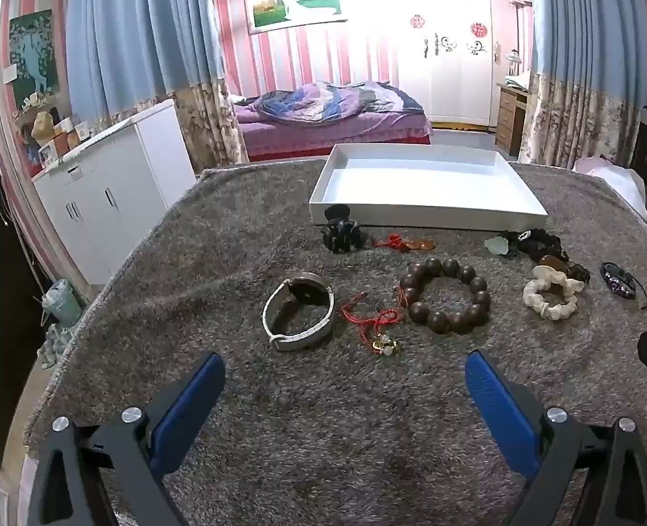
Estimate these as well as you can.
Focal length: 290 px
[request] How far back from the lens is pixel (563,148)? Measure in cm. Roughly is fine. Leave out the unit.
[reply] 128
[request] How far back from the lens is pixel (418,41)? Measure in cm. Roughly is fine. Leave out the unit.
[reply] 263
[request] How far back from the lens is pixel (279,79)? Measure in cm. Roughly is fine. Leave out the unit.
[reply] 358
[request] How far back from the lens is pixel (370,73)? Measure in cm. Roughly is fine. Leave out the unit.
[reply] 338
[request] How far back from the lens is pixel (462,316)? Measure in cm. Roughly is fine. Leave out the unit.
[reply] 24
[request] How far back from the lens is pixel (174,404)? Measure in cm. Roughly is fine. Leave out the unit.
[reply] 7
